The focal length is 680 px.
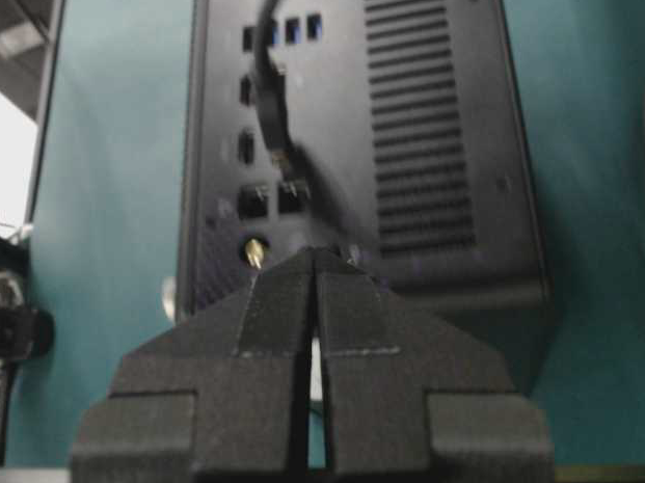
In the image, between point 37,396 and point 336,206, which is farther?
point 37,396

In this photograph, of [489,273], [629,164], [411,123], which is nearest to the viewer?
[489,273]

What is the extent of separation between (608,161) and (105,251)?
0.329 metres

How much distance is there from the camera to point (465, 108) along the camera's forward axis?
22.2 cm

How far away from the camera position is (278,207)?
8.93 inches

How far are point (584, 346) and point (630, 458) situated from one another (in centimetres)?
6.1

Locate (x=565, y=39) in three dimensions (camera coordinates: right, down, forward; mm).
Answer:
(158, -131, 443)

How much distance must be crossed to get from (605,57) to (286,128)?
0.293 meters

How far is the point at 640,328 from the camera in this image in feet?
1.187

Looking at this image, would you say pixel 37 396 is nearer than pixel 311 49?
No

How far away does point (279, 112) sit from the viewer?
0.213 m

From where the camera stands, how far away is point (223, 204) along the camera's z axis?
0.232m

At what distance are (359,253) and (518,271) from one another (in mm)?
48

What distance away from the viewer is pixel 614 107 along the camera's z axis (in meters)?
0.416

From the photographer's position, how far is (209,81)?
0.254m

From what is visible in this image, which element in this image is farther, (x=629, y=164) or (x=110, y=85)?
(x=110, y=85)

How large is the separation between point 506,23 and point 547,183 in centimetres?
19.5

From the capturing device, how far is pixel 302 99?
0.784 ft

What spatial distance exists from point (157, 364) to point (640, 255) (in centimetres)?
35.1

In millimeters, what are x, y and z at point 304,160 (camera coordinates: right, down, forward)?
(-6, -27, 229)

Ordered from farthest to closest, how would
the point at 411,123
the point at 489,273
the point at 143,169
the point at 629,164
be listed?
the point at 143,169 → the point at 629,164 → the point at 411,123 → the point at 489,273

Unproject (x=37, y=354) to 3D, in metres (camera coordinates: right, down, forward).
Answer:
(-0.187, 0.075, 0.442)

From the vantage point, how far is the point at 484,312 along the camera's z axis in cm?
20.8
